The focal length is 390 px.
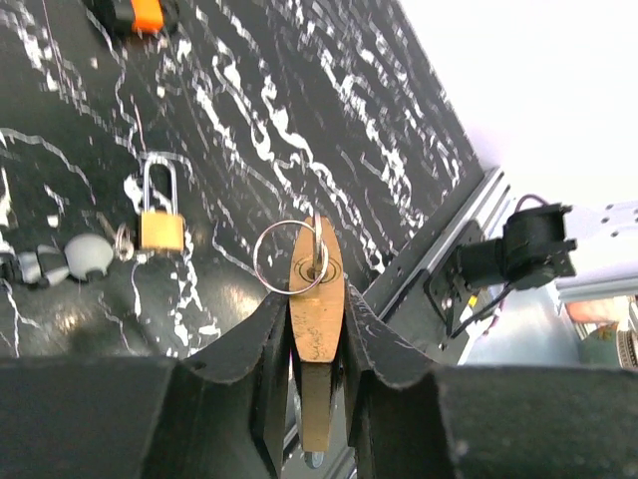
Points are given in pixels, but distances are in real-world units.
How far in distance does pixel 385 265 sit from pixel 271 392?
1.258 ft

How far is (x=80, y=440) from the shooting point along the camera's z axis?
30 mm

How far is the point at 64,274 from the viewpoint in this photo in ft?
0.741

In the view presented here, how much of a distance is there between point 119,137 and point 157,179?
0.128ft

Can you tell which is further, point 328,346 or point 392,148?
point 392,148

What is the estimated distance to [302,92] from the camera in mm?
428

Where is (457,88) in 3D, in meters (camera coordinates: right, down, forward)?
(0.251, -0.285, 0.710)

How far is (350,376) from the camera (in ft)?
0.310

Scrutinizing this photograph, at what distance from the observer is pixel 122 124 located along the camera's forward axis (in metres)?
0.286

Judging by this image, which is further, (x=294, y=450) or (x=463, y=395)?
(x=294, y=450)

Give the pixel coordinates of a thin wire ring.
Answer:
(261,272)

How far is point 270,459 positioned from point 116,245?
9.07 inches

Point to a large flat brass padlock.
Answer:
(317, 334)

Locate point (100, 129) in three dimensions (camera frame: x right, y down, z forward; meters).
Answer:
(-0.157, -0.081, 0.275)

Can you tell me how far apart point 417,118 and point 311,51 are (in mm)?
206

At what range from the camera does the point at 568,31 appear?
0.591 m

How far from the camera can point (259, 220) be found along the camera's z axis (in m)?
0.348

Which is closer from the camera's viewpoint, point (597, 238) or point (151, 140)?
point (151, 140)

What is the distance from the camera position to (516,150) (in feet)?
2.388
